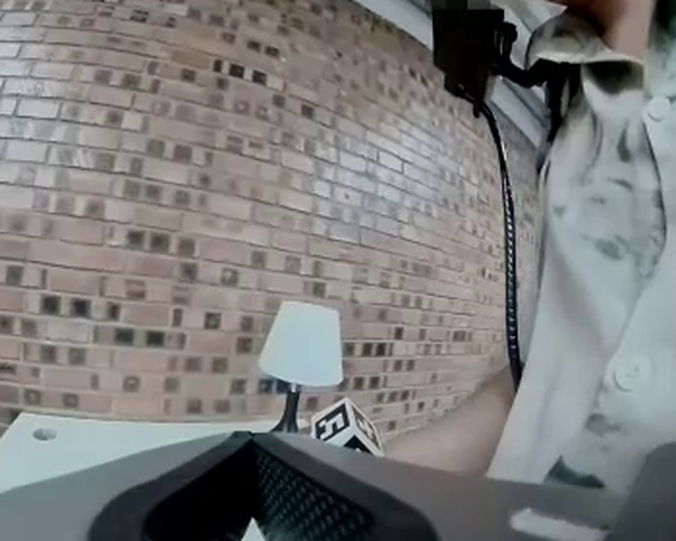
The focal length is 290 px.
Prompt: Along the viewing direction, how far away is the lamp seen at (302, 342)?
Response: The lamp seen at (302, 342) appears at a camera distance of 66.7 centimeters.

Prompt: Tell me the distance between the point at (35, 157) and the lamp seen at (302, 342).
Response: Between the point at (35, 157) and the lamp seen at (302, 342), the distance is 79.4 centimeters.

Prompt: Estimate how far from the lens the point at (352, 49) is.
Response: The camera depth at the point at (352, 49) is 101.0 centimeters.

Prompt: which one is more distant the point at (423, 176) or the brick wall seen at (87, 190)
Response: Between the point at (423, 176) and the brick wall seen at (87, 190), the one lying at greater depth is the point at (423, 176).

